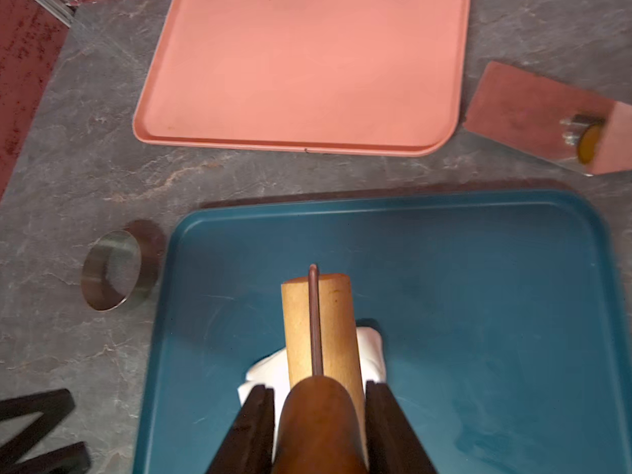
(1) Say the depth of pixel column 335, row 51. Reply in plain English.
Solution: The range from the camera to pixel column 335, row 51 is 35.4 cm.
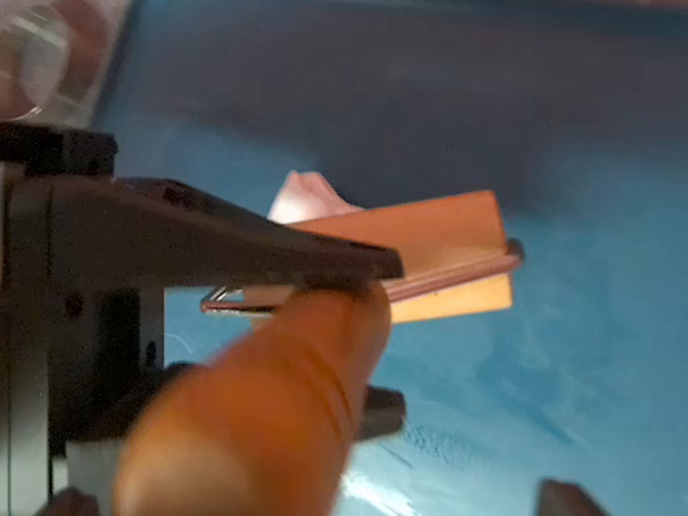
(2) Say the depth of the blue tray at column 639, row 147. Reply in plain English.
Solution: The range from the camera to the blue tray at column 639, row 147 is 28.6 cm.
